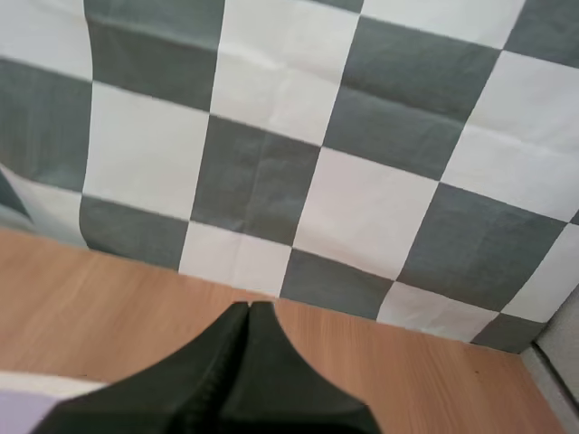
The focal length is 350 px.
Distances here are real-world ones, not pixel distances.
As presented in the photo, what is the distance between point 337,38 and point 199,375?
41.7cm

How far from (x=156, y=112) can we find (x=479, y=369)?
58.4 cm

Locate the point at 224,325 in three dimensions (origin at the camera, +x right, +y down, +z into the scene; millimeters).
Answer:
(-18, 28, 94)

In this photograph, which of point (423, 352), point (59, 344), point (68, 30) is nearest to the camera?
point (59, 344)

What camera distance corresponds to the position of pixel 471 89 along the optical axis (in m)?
0.40

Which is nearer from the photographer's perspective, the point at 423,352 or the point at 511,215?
the point at 511,215

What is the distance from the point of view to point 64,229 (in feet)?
1.70

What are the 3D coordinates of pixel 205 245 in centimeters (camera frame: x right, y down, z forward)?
(-12.7, 3.7, 52.1)

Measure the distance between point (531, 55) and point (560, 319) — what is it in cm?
36.6

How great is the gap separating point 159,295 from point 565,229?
0.54m

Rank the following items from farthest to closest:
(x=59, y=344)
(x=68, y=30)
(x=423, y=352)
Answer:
(x=423, y=352)
(x=68, y=30)
(x=59, y=344)

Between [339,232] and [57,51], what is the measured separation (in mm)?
426

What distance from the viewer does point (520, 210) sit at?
43.6cm

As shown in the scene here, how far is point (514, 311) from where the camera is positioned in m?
0.50

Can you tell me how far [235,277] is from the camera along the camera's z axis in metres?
0.53

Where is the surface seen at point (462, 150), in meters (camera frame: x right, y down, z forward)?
(0.208, -0.085, 0.424)

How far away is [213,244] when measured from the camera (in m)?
0.52

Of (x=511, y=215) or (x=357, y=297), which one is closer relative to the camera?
(x=511, y=215)

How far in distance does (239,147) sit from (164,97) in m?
0.11

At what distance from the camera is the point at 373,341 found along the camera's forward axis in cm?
50.7

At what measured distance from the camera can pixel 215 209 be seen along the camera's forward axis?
0.51 meters

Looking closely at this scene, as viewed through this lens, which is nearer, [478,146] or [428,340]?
[478,146]

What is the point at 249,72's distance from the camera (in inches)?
16.89
